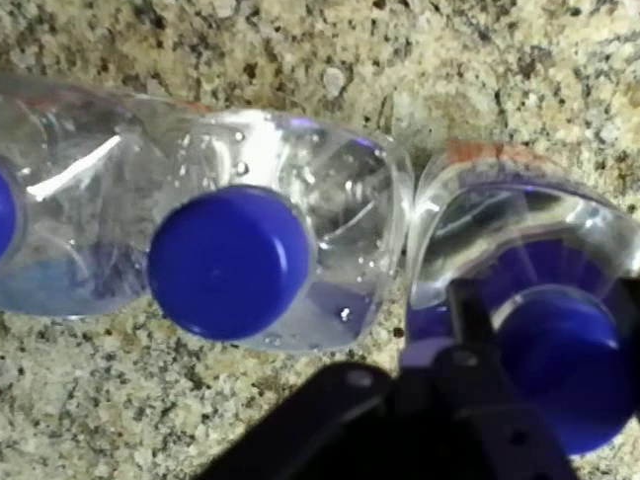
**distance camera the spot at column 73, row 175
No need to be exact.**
19 centimeters

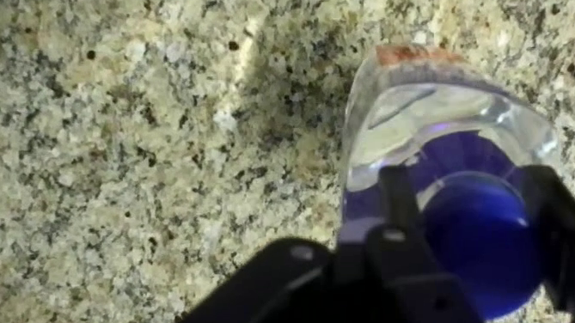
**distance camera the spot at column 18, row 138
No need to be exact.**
36 centimeters

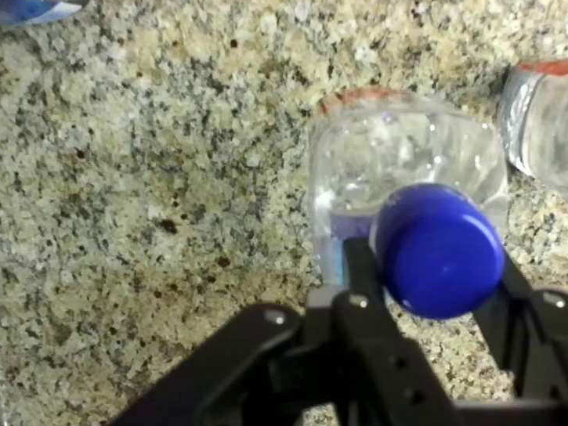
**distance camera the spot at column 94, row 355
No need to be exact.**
40 centimeters

